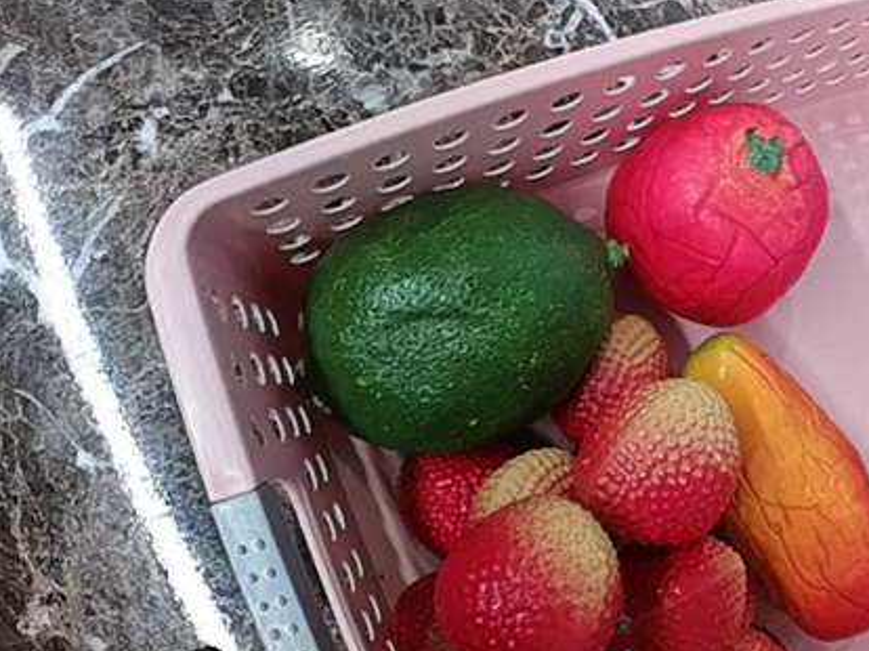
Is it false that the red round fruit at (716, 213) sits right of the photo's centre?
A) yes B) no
B)
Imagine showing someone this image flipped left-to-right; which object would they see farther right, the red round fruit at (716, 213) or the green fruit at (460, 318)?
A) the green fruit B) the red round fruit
A)
